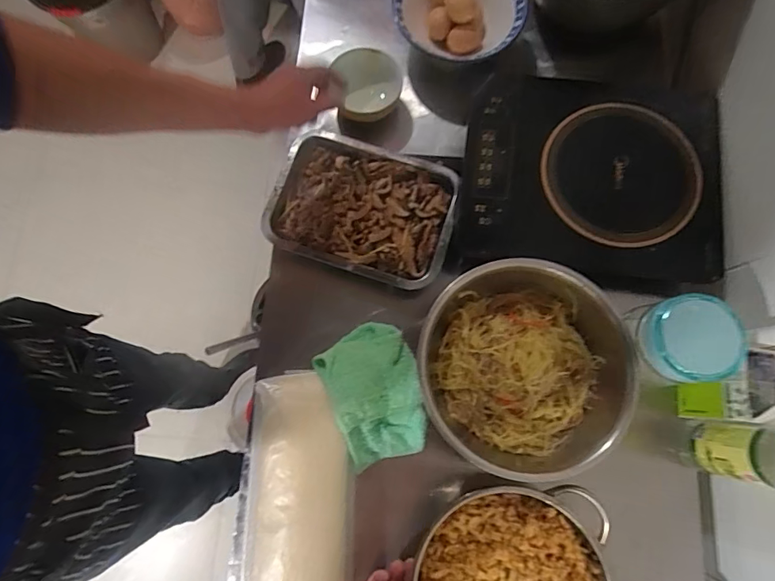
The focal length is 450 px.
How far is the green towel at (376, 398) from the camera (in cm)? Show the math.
Endpoints: (356, 327), (407, 455)
True size ≈ 17.8 cm
Apparent size = √((407 − 356)² + (455 − 327)²) = 138 px
Depth = focal length × true size / apparent size = 450 × 17.8 / 138 = 58.0 cm
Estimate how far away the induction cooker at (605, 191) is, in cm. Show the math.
Endpoints: (461, 179), (721, 179)
True size ≈ 35.6 cm
Apparent size = 721 − 461 = 260 px
Depth = focal length × true size / apparent size = 450 × 35.6 / 260 = 61.6 cm
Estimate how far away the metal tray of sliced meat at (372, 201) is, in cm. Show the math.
Endpoints: (277, 182), (450, 238)
True size ≈ 25.7 cm
Apparent size = √((450 − 277)² + (238 − 182)²) = 182 px
Depth = focal length × true size / apparent size = 450 × 25.7 / 182 = 63.5 cm
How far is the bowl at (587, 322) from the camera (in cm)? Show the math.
Endpoints: (527, 258), (527, 483)
True size ≈ 27.1 cm
Apparent size = 483 − 258 = 225 px
Depth = focal length × true size / apparent size = 450 × 27.1 / 225 = 54.2 cm
